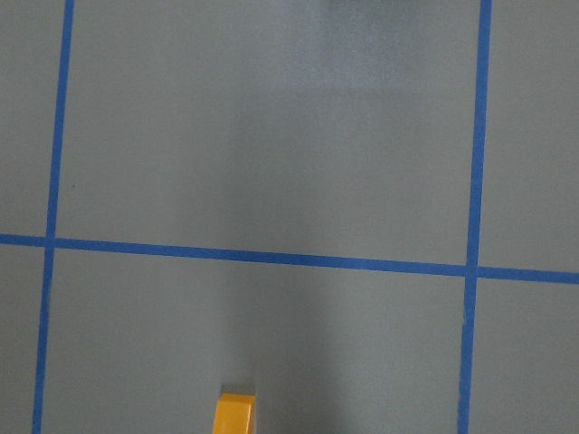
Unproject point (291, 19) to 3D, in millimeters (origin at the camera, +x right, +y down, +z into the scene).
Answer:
(1, -183, 390)

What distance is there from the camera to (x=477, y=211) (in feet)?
1.21

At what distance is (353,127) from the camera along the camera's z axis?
38.2 cm

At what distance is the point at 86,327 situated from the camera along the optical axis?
0.41m

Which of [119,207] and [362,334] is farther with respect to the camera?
[119,207]

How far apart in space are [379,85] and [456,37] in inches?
3.12

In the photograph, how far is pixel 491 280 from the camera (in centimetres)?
36.6

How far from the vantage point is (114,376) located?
403mm

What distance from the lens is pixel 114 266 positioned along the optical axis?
15.96 inches

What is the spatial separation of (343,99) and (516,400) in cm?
30.6

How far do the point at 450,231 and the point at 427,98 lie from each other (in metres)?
0.12

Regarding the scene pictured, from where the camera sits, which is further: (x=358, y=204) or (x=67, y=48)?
(x=67, y=48)

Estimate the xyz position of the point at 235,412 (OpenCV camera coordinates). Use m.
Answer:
(-0.048, 0.172, 0.364)

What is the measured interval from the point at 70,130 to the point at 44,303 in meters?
0.17

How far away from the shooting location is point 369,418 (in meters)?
0.38

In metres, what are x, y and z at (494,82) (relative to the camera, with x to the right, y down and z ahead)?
(0.180, -0.118, 0.369)

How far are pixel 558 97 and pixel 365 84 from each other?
0.17m

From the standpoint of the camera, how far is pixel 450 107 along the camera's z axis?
37.3 cm

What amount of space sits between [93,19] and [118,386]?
0.36 metres

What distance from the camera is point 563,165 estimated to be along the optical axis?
0.36 m
